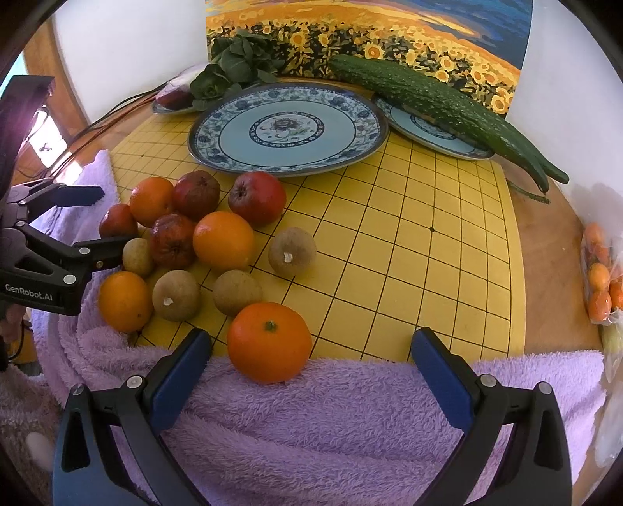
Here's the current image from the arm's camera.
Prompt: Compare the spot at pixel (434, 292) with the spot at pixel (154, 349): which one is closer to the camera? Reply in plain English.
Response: The spot at pixel (154, 349) sits closer.

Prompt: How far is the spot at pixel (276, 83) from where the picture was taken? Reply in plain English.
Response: Estimated at 8.5 inches.

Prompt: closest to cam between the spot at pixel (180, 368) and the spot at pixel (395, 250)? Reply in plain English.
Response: Should be the spot at pixel (180, 368).

